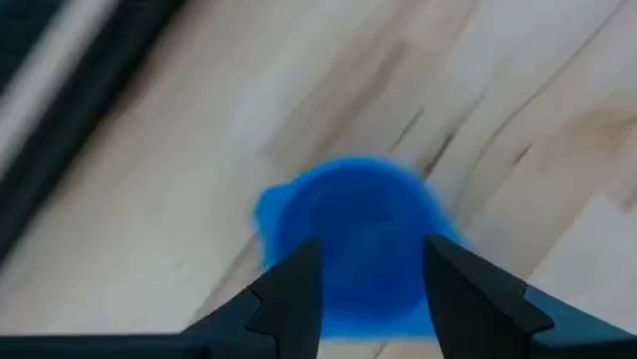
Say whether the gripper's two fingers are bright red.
No, they are dark.
From where the camera stands, is point x=491, y=209 or the blue bowl located at x=354, y=242 closer?
The blue bowl located at x=354, y=242
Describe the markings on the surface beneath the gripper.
It has dark streaks and wavy grain lines running diagonally across pale planks.
depth of point x=483, y=338
Around 7.0 centimeters
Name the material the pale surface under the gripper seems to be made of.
It seems to be made of light-coloured wood.
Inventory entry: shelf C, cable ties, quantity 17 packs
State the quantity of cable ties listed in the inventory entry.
The entry lists 17 packs of cable ties.
